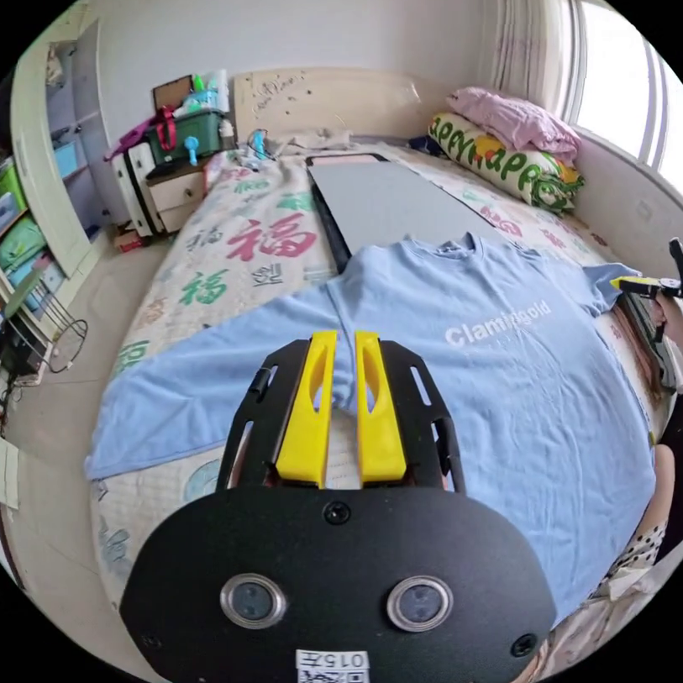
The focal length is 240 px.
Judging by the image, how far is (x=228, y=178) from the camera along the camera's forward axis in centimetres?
125.9

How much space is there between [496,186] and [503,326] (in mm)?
1701

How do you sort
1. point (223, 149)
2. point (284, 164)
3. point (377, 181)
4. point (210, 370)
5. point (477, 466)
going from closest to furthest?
point (477, 466)
point (210, 370)
point (377, 181)
point (284, 164)
point (223, 149)

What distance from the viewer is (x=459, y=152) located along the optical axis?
1.56 meters

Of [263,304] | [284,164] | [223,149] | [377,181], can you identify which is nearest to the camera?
[263,304]

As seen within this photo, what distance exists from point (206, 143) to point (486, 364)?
271.9cm

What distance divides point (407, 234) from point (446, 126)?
2.07m

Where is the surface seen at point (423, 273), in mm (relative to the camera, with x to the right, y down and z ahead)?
(217, -177, 583)

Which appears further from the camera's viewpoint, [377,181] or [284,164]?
[284,164]

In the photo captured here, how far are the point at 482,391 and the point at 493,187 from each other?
1838 millimetres

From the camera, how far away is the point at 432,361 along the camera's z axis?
435 mm

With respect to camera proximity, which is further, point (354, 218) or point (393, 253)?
point (354, 218)

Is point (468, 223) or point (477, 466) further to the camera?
point (468, 223)

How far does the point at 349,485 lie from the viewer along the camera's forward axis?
0.34 m

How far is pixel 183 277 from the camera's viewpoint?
63.6cm

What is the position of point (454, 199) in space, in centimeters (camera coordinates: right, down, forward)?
(58.0, -71.4, 98.4)

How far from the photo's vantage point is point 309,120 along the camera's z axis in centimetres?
177.9

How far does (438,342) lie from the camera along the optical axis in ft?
1.51

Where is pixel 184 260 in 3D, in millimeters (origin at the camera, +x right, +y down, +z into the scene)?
(-557, -280, 694)

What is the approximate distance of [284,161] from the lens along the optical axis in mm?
1428

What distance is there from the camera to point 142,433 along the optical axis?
34.7 cm

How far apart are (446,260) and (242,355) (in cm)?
58.7

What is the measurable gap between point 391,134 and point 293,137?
1183 millimetres
